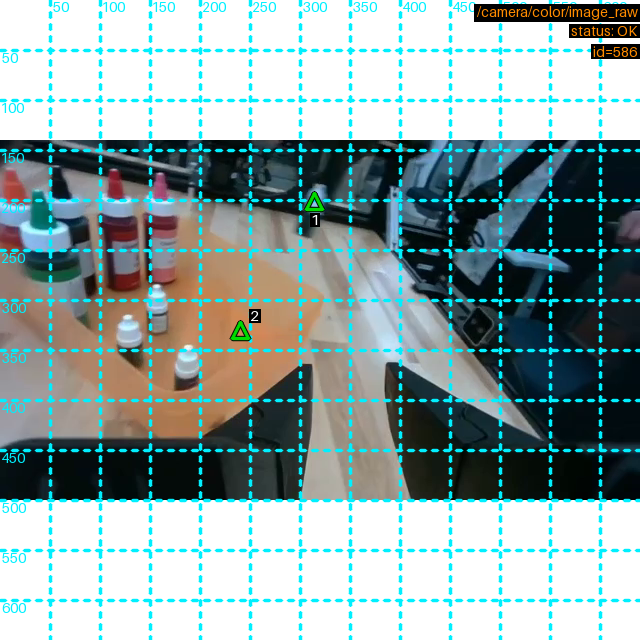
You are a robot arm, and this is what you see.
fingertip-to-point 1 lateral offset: 2 centimetres left
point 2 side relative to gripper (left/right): Left
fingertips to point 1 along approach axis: 23 centimetres
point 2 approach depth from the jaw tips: 24 centimetres
